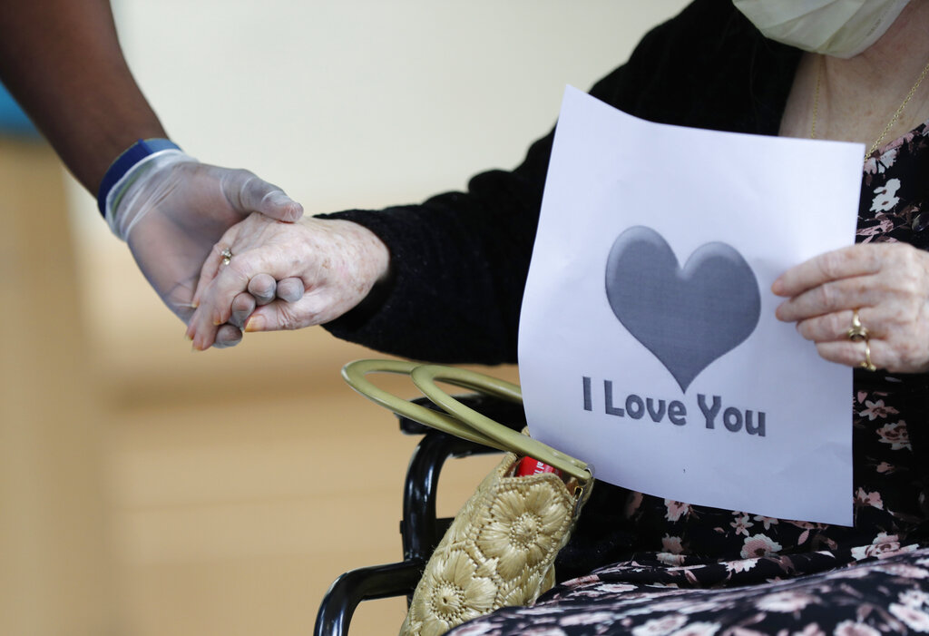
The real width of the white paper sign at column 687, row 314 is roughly 0.245 m.
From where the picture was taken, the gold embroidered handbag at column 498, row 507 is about 0.887 m away.
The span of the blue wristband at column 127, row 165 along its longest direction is 0.076 m.
